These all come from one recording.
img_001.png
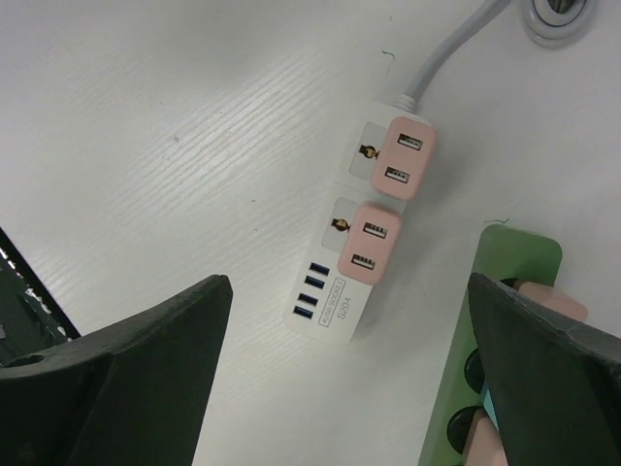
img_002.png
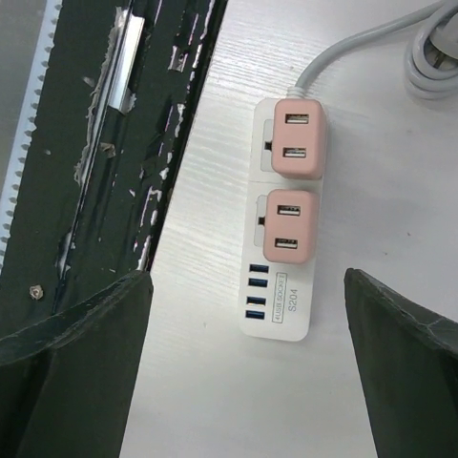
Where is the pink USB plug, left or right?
right
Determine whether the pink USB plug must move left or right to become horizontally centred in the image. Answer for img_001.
left
